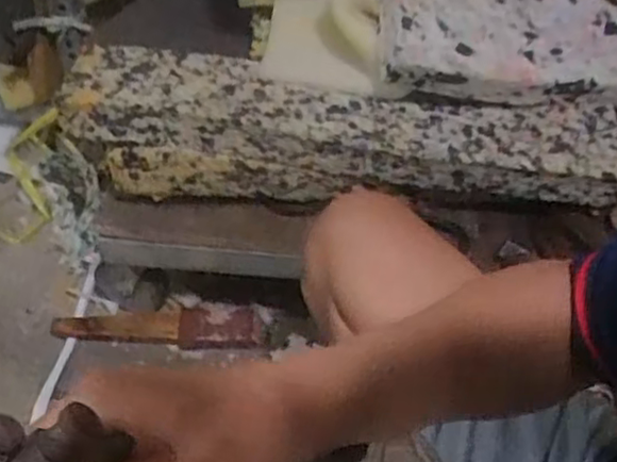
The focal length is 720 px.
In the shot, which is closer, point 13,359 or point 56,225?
point 13,359

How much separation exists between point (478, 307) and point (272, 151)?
0.507 metres

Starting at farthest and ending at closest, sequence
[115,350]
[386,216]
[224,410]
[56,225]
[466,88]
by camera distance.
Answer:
[56,225]
[115,350]
[466,88]
[386,216]
[224,410]

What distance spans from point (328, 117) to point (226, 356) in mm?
351

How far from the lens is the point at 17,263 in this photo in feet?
3.576

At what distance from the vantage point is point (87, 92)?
2.730 feet

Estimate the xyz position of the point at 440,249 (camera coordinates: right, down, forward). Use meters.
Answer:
(0.117, 0.016, 0.629)

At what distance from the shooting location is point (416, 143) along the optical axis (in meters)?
0.827

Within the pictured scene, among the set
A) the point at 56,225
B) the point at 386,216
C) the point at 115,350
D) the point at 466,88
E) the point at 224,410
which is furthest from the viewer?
the point at 56,225

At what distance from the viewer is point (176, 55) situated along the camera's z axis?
34.72 inches

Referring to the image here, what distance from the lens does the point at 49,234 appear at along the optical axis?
113.0 centimetres

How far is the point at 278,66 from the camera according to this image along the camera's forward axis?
2.822 ft

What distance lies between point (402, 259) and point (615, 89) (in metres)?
0.430

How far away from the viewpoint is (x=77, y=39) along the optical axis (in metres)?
1.093

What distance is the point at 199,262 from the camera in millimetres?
879

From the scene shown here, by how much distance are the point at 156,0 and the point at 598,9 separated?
583 mm

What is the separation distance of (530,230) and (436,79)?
0.235 meters

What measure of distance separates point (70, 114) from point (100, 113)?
0.120 ft

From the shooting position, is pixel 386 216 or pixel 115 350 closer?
pixel 386 216

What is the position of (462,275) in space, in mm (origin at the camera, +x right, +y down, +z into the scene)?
(136, 39, 631)

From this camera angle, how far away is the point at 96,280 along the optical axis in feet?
3.397

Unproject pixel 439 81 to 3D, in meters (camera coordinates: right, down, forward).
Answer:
(0.150, -0.171, 0.821)

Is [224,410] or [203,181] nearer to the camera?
[224,410]
